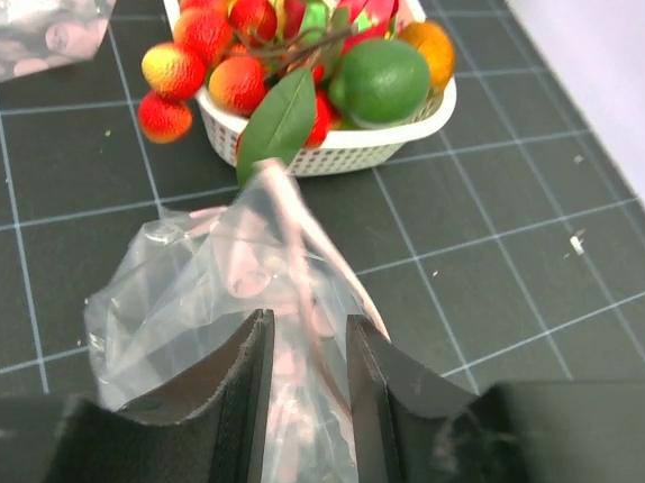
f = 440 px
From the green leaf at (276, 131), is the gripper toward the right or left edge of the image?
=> right
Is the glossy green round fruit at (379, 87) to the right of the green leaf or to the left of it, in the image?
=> right
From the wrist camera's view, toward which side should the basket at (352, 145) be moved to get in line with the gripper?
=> left
